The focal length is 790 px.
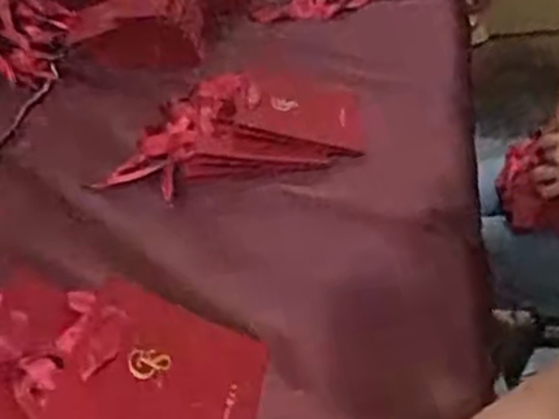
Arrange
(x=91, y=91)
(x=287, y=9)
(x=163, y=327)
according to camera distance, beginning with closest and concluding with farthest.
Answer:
(x=163, y=327) → (x=91, y=91) → (x=287, y=9)

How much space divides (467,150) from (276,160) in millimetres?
288

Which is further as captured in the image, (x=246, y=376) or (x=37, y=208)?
(x=37, y=208)

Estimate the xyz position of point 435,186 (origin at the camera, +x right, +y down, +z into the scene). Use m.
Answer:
(0.180, -0.026, 0.915)

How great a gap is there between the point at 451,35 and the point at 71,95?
0.634 m

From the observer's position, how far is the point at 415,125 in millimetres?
941

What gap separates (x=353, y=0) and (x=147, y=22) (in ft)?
1.140

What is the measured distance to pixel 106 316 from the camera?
565 mm

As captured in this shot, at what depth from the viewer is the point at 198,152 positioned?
2.684ft

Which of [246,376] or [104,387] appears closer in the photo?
[104,387]

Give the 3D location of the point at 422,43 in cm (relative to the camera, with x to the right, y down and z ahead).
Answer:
(22.7, -26.3, 125.9)

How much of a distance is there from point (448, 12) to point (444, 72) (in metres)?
0.110

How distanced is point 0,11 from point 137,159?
0.411 meters

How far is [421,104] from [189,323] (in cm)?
47.9

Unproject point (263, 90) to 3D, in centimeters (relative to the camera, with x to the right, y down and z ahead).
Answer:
(-1.8, -13.4, 89.4)

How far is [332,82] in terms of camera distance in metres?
0.970

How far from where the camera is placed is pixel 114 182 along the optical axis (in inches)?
32.82

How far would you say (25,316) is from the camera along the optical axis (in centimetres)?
56.0

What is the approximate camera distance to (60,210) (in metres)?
0.782

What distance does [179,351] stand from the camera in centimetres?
57.3

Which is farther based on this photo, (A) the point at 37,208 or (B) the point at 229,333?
(A) the point at 37,208

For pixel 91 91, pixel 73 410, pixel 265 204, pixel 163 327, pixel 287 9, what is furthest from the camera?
pixel 287 9

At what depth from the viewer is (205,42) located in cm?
109.7
